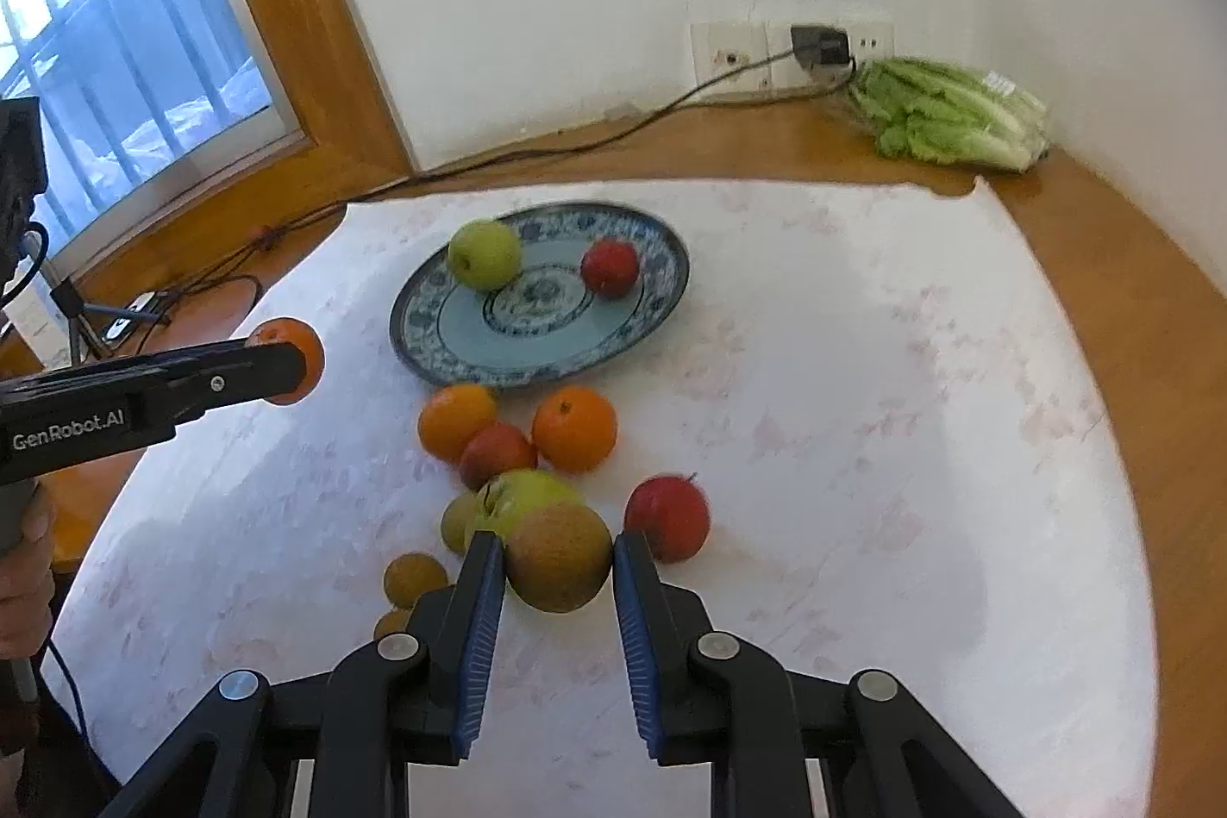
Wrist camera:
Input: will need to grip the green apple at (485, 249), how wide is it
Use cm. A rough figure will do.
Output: 5 centimetres.
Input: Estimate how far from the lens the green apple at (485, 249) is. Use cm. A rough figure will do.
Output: 30 centimetres.
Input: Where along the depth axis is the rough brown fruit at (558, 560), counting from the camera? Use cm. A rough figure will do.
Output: 11 centimetres.
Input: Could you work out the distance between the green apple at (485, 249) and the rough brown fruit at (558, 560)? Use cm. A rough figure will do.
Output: 23 centimetres.
